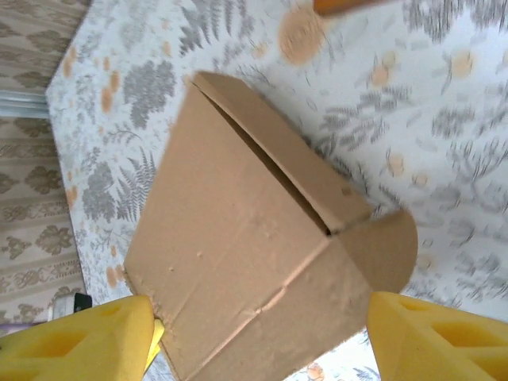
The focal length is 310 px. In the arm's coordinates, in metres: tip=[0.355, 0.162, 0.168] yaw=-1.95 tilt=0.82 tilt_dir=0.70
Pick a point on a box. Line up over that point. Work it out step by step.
Box: at (258, 255)
Spot straight below the gripper: (399, 235)
Error right in the image ≈ -0.081 m
Error up in the image ≈ -0.019 m
Image right, in the arm's axes = (cos(yaw), sin(yaw)) = (cos(-1.95), sin(-1.95)) = (-0.370, -0.929)
Image up, in the arm's axes = (-sin(yaw), cos(yaw)) = (0.929, -0.370)
Move = error right × image right + error up × image up = -0.081 × (-0.370, -0.929) + (-0.019) × (0.929, -0.370) = (0.012, 0.082) m
Target = tip + move = (0.355, 0.162) + (0.012, 0.082) = (0.367, 0.244) m
Distance to move = √(0.012² + 0.082²) = 0.083 m
Already lined up (within 0.02 m)? 0.083 ≥ 0.02, so no
